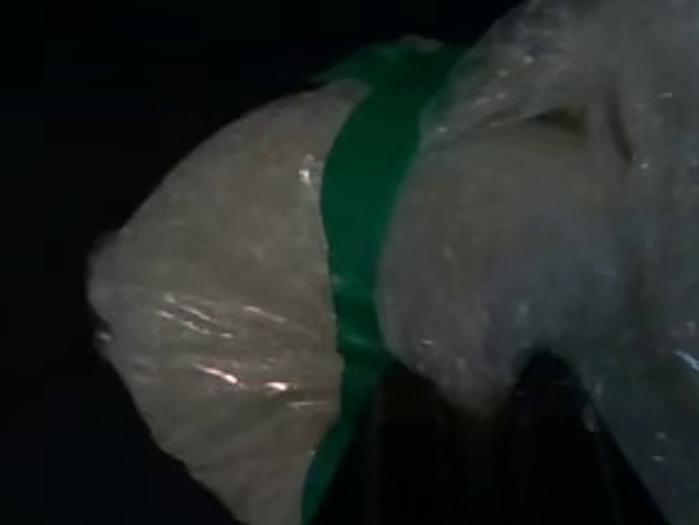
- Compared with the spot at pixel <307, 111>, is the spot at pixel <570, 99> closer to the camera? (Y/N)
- Y
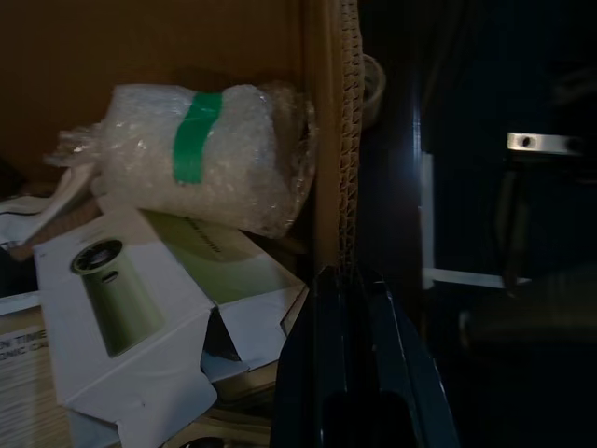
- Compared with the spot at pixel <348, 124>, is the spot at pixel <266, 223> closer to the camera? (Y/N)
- N
